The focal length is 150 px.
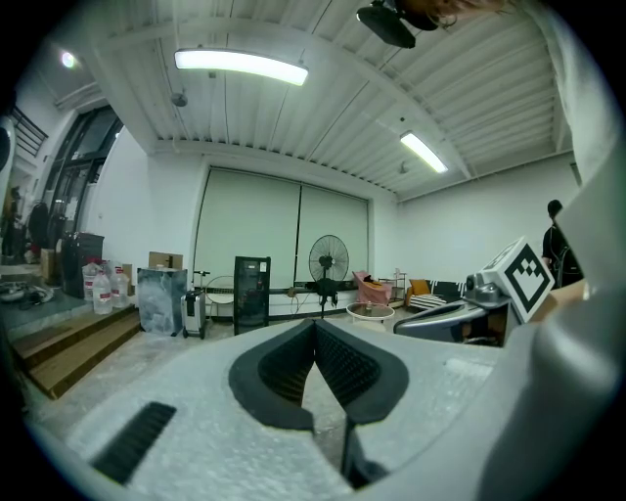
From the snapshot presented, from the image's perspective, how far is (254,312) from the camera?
1494 mm

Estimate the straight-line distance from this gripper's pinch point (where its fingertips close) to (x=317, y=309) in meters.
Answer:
2.716

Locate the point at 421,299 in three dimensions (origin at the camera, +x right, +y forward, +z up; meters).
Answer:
(2.143, 2.381, -1.059)

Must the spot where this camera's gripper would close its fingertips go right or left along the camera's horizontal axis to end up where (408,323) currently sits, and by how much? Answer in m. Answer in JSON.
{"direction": "right", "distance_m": 0.118}

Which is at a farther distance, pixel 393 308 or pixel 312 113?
pixel 393 308

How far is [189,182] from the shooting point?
187.3 centimetres

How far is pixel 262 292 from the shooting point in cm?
154.3

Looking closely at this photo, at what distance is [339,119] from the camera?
1638 millimetres

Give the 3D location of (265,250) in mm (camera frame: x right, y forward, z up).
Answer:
(-799, 2535, -78)

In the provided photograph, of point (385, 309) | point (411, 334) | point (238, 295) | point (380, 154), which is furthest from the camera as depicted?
point (380, 154)

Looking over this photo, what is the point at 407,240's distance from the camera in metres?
3.356

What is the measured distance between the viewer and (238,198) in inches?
93.82

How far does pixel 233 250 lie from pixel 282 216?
1.053 metres

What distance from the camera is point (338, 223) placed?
3161mm

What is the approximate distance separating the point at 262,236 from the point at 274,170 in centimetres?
122.0

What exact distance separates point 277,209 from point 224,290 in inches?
66.18

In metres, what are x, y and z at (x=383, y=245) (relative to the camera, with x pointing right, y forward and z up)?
(1.769, 3.353, 0.011)

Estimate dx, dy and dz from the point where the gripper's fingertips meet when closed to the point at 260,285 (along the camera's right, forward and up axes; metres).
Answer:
(-0.558, 1.432, -0.383)

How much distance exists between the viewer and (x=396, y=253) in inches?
138.10

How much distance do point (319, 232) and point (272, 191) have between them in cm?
121.5

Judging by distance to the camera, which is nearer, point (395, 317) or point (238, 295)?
point (238, 295)

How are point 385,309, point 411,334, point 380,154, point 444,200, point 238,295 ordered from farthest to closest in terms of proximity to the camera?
point 444,200 > point 380,154 > point 385,309 > point 238,295 > point 411,334

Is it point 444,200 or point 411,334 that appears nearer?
point 411,334

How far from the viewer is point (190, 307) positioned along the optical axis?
135.3 centimetres

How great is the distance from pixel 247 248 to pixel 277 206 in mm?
920

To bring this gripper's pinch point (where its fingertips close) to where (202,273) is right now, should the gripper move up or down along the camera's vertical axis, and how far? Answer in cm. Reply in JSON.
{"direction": "down", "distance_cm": 34.8}

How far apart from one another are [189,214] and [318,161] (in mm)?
2476
